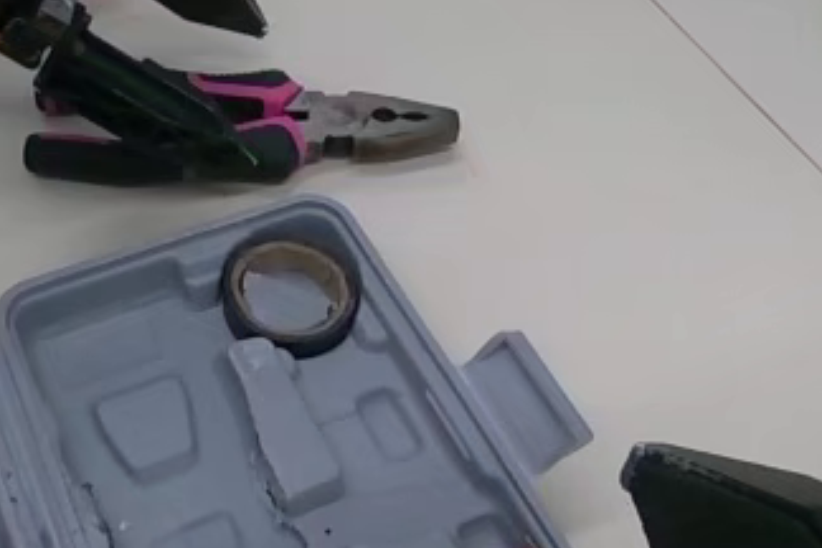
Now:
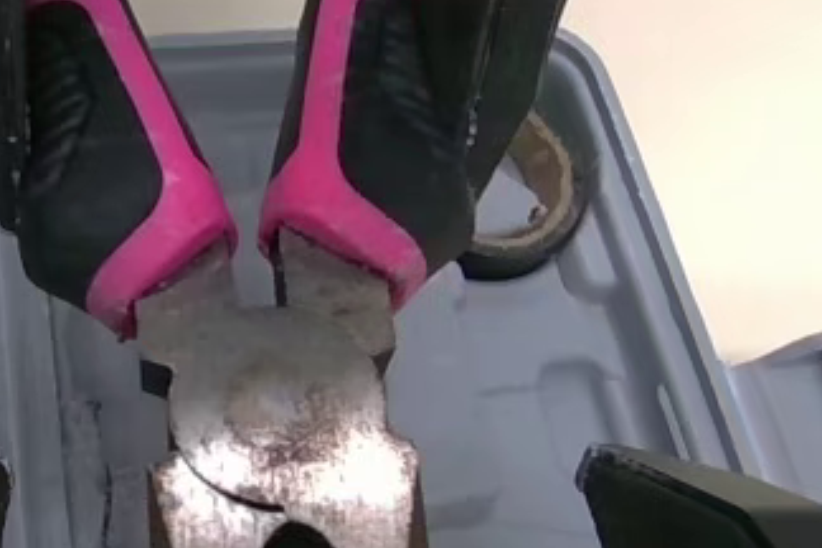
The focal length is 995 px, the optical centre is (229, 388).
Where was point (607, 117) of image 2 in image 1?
[357, 241]
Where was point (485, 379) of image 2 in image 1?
[321, 414]
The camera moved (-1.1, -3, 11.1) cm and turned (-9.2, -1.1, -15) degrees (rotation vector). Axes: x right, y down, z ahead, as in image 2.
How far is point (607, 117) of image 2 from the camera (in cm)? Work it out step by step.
In image 1: (357, 241)
Lens distortion: small
Corrected for the turn = (357, 241) rotated by (9.2, 1.1, 15) degrees = (437, 116)
Disparity in x = 437 - 607 = -170 px
Pixels from centre = 437 - 229 = 208 px
Depth = (focal length × move right - pixels from centre × move ahead) / disparity = (995 × (-1.1) - 208 × 11.1) / (-170) = (-1094.5 - 2308.8) / (-170) = -3403.3 / (-170) = 20.0 cm
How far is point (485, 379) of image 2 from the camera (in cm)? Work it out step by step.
In image 1: (321, 414)
Lens distortion: small
Corrected for the turn = (321, 414) rotated by (9.2, 1.1, 15) degrees = (352, 281)
Disparity in x = 352 - 485 = -133 px
Pixels from centre = 352 - 229 = 123 px
Depth = (focal length × move right - pixels from centre × move ahead) / disparity = (995 × (-1.1) - 123 × 11.1) / (-133) = (-1094.5 - 1365.3) / (-133) = -2459.8 / (-133) = 18.5 cm
